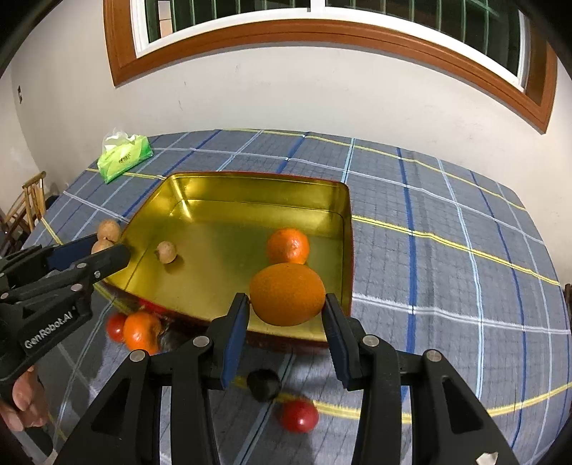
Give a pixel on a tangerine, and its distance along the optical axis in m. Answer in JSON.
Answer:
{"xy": [287, 245], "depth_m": 0.201}

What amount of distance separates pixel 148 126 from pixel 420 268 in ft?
3.086

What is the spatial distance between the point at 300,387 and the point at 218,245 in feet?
0.568

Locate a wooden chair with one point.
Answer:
(29, 203)

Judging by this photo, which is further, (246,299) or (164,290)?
(164,290)

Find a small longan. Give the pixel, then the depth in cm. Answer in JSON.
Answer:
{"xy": [167, 252], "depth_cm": 21.5}

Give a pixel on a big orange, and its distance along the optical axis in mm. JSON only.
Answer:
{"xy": [287, 294], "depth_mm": 103}

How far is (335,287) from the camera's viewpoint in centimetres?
20.8

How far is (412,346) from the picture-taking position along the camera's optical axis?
0.531 ft

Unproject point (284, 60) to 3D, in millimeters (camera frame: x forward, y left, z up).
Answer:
(420, 3, 468)

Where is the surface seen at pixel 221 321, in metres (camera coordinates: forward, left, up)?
(0.090, 0.028, -0.034)

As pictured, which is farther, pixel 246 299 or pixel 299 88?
pixel 299 88

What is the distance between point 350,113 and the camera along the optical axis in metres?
0.489

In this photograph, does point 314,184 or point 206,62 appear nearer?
point 314,184

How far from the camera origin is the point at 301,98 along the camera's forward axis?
1.612 feet

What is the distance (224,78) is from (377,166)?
494 mm

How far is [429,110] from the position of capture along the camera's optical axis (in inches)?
15.85

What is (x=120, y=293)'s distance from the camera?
0.519ft

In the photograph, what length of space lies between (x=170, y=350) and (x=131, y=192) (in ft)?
1.054

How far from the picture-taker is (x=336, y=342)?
3.27 inches

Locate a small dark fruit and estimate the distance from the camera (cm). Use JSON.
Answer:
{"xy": [264, 384], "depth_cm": 13.5}

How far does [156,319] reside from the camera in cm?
16.0
